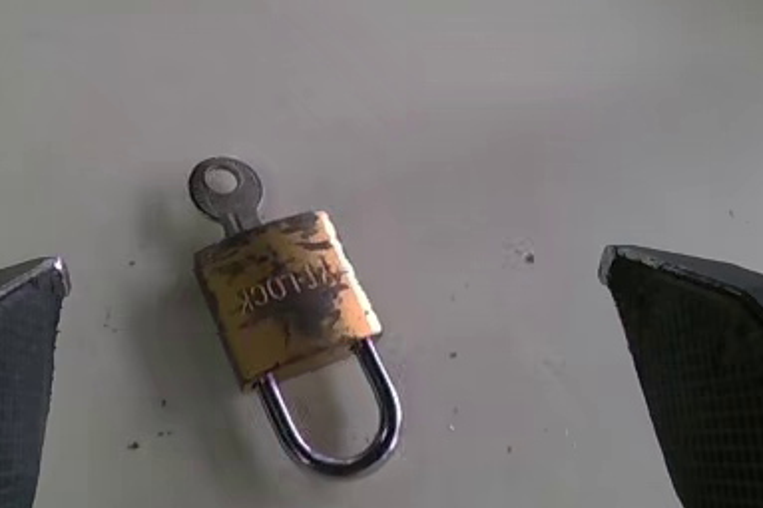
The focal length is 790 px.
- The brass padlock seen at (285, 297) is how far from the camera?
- Roughly 12.1 centimetres from the viewpoint.
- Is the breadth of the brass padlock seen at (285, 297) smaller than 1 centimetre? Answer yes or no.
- no
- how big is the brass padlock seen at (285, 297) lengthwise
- I'd guess 5.6 centimetres.
